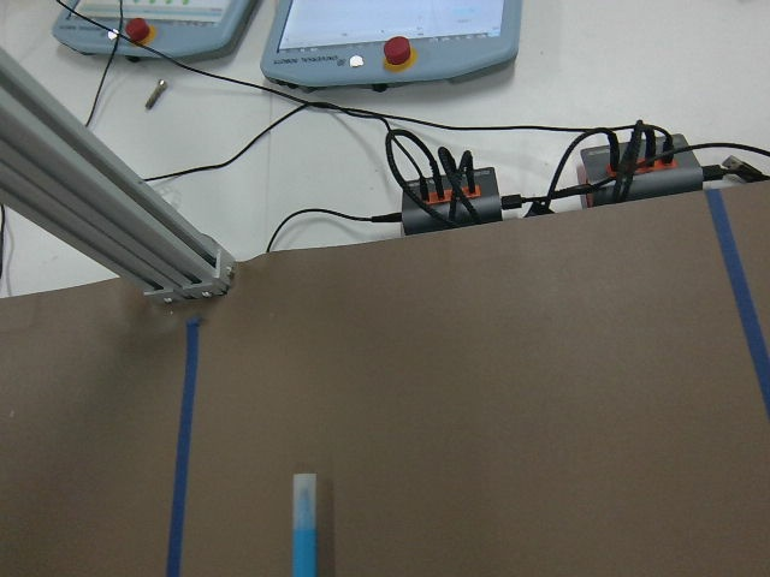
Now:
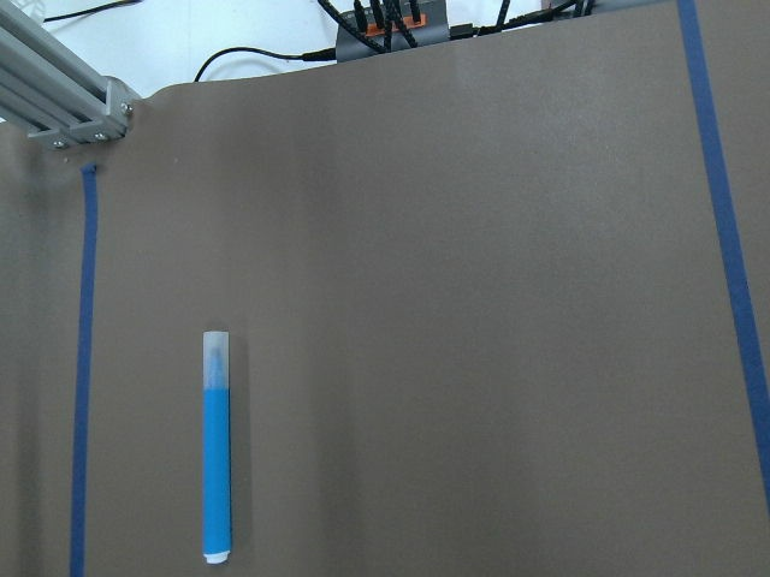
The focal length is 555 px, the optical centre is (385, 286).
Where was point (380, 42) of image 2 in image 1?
[441, 211]
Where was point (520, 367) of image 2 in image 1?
[595, 515]
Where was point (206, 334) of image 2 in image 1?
[296, 477]
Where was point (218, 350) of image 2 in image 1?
[306, 492]
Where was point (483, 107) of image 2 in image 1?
[543, 275]
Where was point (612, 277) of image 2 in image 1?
[673, 430]
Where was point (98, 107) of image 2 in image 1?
[208, 271]
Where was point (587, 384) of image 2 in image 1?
[660, 533]
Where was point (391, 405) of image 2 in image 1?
[474, 551]
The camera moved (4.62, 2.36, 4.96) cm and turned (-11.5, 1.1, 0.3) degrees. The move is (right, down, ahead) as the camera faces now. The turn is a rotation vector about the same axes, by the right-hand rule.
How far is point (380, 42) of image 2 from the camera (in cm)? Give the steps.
Same point in image 1: (441, 211)
Lens distortion: small
Corrected for the turn = (441, 211) rotated by (11.5, -1.1, -0.3) degrees = (432, 93)
Parallax in x = 432 - 380 = 52 px
Pixels from centre = 432 - 385 = 47 px
Depth = (focal length * move right - pixels from centre * move ahead) / parallax = (555 * 4.62 - 47 * 4.96) / 52 = (2564.1 - 233.12) / 52 = 2330.98 / 52 = 44.8 cm
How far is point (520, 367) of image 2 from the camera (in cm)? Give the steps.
Same point in image 1: (595, 515)
Lens distortion: small
Corrected for the turn = (595, 515) rotated by (11.5, -1.1, -0.3) degrees = (572, 391)
Parallax in x = 572 - 520 = 52 px
Pixels from centre = 572 - 385 = 187 px
Depth = (focal length * move right - pixels from centre * move ahead) / parallax = (555 * 4.62 - 187 * 4.96) / 52 = (2564.1 - 927.52) / 52 = 1636.58 / 52 = 31.5 cm
